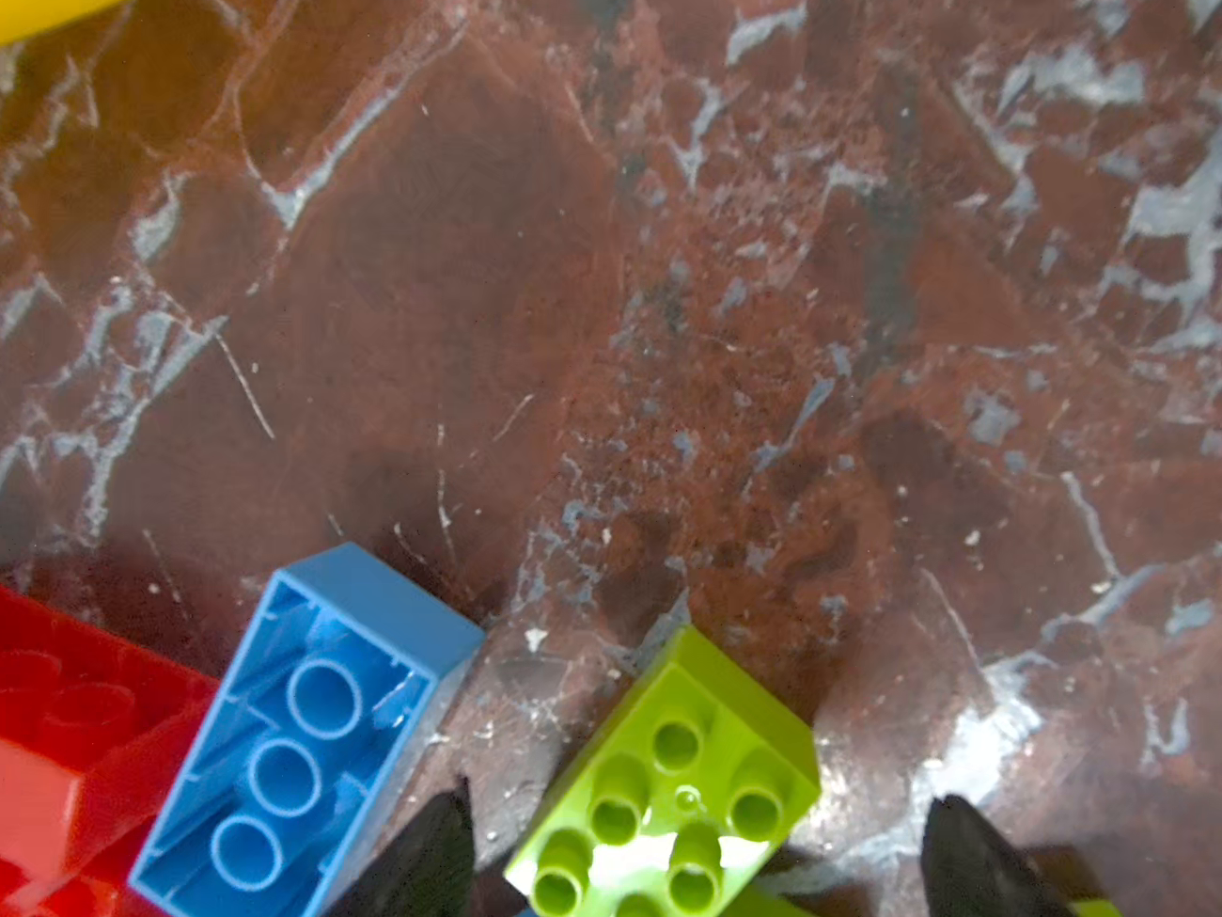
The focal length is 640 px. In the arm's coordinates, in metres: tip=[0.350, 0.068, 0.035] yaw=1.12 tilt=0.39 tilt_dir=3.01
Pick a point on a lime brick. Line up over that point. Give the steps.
Lime brick: pixel (670, 771)
Going straight down, the gripper lands at: (698, 797)
Error right in the image ≈ -0.004 m
Error up in the image ≈ 0.005 m
Image right, in the arm's axes = (cos(yaw), sin(yaw)) = (cos(1.12), sin(1.12)) = (0.436, 0.900)
Image up, in the arm's axes = (-sin(yaw), cos(yaw)) = (-0.900, 0.436)
Move = error right × image right + error up × image up = -0.004 × (0.436, 0.900) + 0.005 × (-0.900, 0.436) = (-0.006, -0.001) m
New position = tip + move = (0.350, 0.068) + (-0.006, -0.001) = (0.344, 0.067) m
Distance to move = √((-0.006)² + (-0.001)²) = 0.006 m
Already lined up (within 0.02 m)? 0.006 < 0.02, so yes
